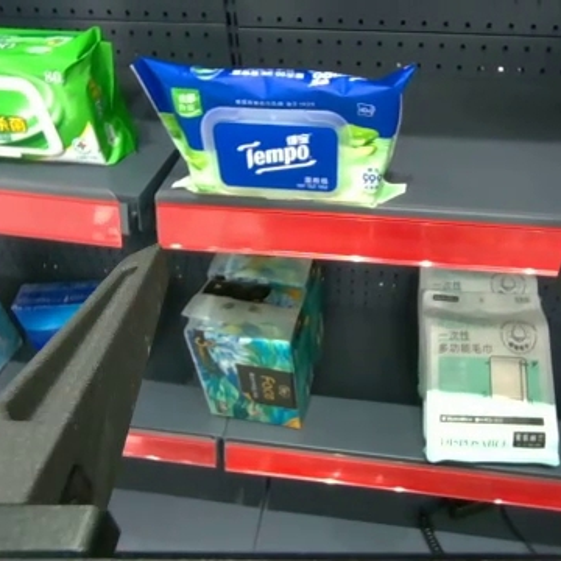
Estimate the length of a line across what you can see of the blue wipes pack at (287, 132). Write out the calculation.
Real size ~ 18.1 cm
Opposite edges: (166, 128), (397, 136)
Apparent size = sqrt((397 - 166)**2 + (136 - 128)**2) = 231 px
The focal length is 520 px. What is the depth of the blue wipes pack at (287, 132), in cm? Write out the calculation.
Depth = focal length * real size / apparent size = 520 * 18.1 / 231 = 40.7 cm
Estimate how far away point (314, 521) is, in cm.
96.0
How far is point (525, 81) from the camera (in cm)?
61.0
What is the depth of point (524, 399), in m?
0.678
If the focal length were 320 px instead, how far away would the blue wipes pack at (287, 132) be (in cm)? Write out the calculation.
Depth = focal length * real size / apparent size = 320 * 18.1 / 231 = 25.1 cm
